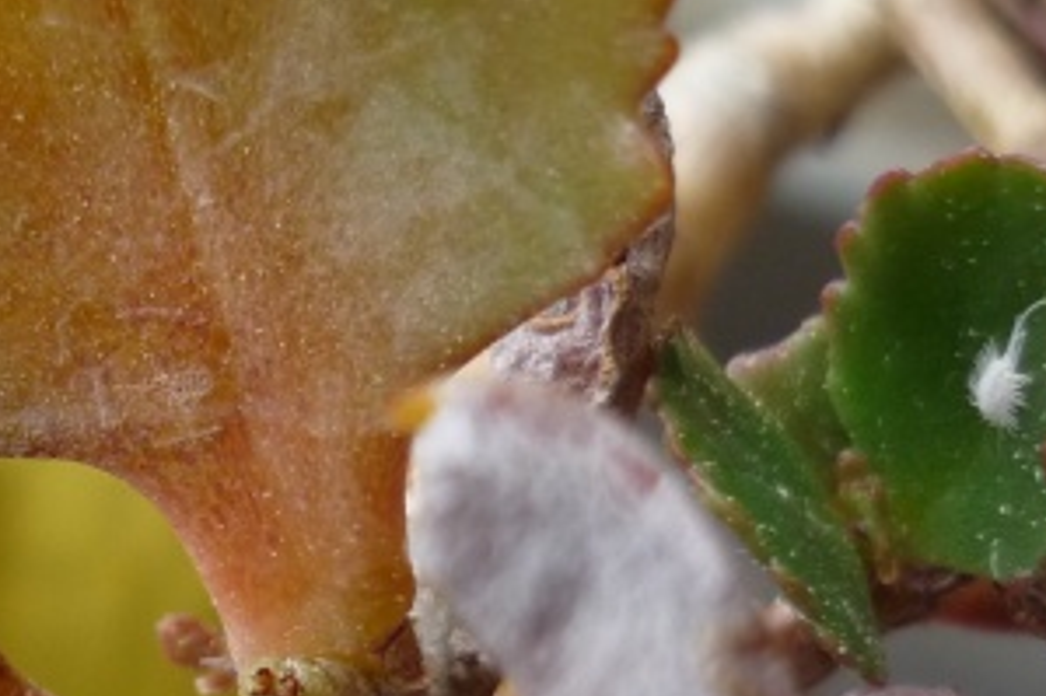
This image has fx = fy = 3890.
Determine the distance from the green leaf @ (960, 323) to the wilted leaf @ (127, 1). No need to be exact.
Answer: About 4cm apart.
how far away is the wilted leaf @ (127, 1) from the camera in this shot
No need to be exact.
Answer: Somewhere near 16cm.
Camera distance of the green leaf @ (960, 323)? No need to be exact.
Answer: The camera is 17cm from the green leaf @ (960, 323).
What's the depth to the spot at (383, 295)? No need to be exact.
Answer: Depth: 16cm.
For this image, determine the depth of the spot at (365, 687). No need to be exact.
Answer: 17cm from the camera.
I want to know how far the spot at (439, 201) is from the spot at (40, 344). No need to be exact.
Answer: I get 2cm.
